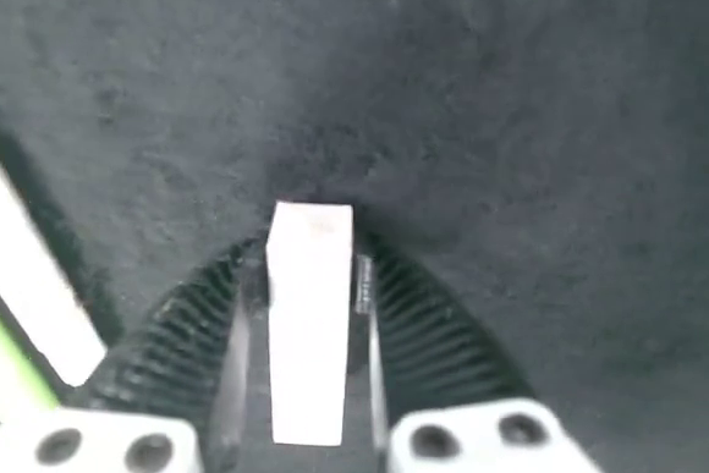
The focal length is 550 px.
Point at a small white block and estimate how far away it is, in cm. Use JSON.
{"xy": [308, 318], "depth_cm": 12.1}
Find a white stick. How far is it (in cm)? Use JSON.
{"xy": [12, 257], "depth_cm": 12.2}
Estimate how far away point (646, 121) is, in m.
0.109
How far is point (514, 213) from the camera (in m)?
0.121
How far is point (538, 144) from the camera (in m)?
0.113
